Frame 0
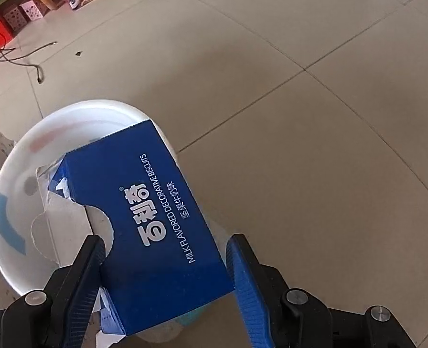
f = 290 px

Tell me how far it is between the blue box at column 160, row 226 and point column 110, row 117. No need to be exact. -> 182 mm.
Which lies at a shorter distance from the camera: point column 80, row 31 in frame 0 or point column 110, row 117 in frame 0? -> Point column 110, row 117 in frame 0.
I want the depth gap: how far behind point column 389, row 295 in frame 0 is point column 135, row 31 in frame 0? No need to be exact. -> 358 mm.
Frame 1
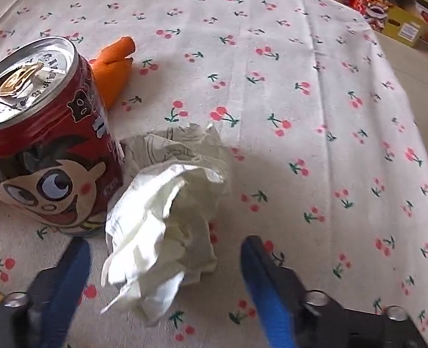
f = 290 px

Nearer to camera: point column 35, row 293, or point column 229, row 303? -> Point column 35, row 293.
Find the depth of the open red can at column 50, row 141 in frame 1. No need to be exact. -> 81 mm.
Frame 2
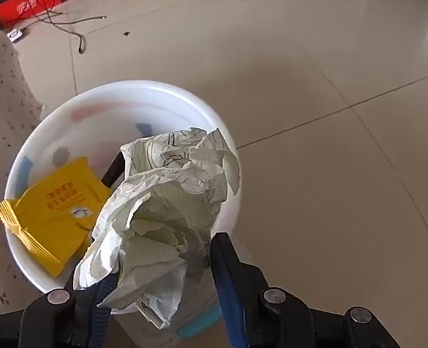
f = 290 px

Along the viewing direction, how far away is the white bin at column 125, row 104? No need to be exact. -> 253 mm.
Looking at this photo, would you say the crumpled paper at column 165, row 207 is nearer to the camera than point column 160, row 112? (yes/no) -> Yes.
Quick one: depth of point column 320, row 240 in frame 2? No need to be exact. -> 481 mm.
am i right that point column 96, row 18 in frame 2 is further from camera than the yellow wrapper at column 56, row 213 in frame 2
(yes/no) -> Yes.
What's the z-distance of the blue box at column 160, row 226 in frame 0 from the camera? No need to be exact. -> 111 mm.
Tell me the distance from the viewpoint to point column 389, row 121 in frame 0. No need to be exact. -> 558 mm.
